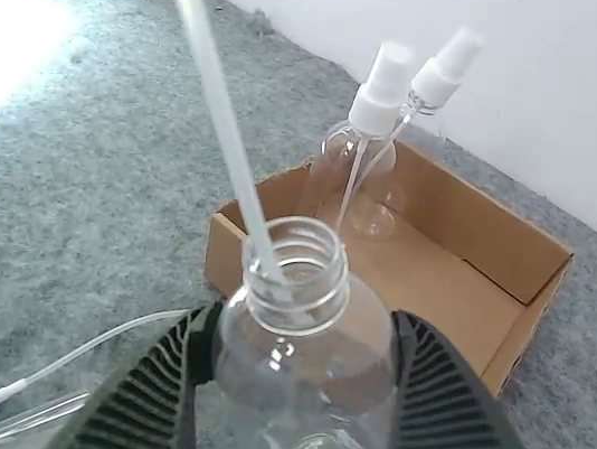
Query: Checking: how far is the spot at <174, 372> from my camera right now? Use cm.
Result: Somewhere near 10.1 centimeters.
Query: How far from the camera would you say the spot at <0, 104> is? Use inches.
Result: The camera is 14.5 inches from the spot at <0, 104>.
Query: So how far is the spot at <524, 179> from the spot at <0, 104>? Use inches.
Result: I'd say 17.4 inches.
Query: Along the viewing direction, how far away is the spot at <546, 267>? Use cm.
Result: Its depth is about 32.2 centimeters.
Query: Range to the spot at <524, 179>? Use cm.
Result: It's 46.9 centimeters away.
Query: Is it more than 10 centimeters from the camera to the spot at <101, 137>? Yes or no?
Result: yes
